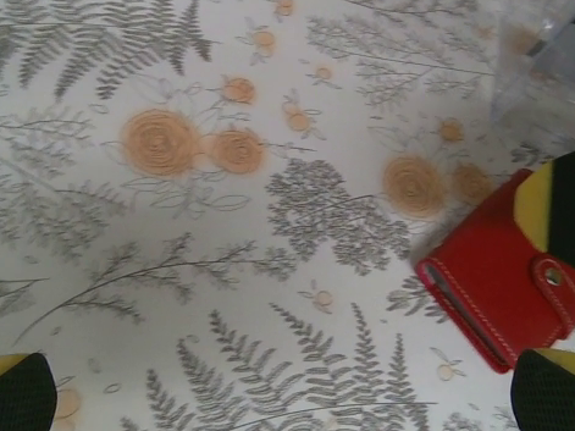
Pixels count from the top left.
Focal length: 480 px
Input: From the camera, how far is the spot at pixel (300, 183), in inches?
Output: 10.3 in
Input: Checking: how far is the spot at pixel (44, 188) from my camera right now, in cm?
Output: 22.0 cm
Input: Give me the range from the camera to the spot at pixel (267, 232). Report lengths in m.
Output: 0.246 m
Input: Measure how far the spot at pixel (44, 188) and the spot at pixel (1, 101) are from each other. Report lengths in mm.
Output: 52 mm
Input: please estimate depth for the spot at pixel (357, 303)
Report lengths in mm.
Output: 247 mm
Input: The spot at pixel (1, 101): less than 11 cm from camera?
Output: no
